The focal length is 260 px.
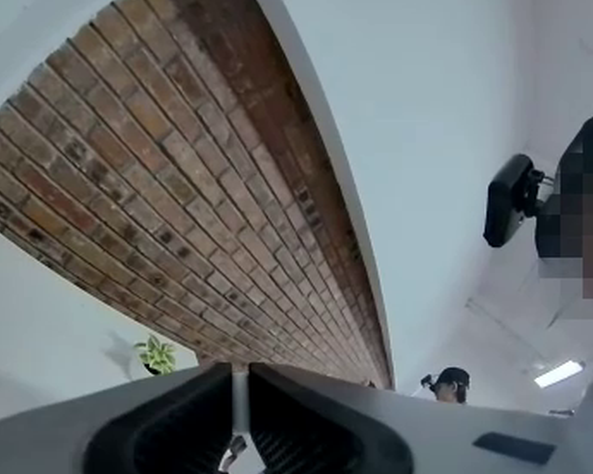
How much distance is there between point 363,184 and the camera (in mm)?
785

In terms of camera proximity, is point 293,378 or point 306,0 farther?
point 306,0

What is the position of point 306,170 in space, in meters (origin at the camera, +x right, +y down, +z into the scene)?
(0.036, -0.209, 0.820)

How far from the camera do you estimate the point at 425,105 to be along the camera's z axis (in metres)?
0.760

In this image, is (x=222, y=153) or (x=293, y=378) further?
(x=222, y=153)

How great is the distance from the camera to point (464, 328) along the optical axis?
134.30 inches

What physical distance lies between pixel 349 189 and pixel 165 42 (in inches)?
25.20

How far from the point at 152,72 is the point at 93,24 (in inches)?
6.23

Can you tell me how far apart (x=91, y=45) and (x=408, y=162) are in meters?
0.926

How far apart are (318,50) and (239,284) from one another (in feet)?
2.436

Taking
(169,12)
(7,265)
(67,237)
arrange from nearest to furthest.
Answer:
(7,265) → (169,12) → (67,237)

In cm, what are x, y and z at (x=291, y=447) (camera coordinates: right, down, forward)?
(0.1, 7.0, 7.4)

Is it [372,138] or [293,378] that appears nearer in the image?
[293,378]

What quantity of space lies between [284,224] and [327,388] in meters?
0.807

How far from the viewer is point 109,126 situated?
434mm

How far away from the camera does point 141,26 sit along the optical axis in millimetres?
378

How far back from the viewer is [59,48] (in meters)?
0.300

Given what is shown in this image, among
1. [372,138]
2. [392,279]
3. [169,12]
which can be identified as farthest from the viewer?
[392,279]

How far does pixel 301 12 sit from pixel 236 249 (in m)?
0.655

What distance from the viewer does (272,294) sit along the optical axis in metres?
1.036

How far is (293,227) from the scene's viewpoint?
0.911 metres

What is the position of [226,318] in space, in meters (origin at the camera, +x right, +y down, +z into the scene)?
(-0.265, 0.320, 0.953)

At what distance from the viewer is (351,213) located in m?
0.947
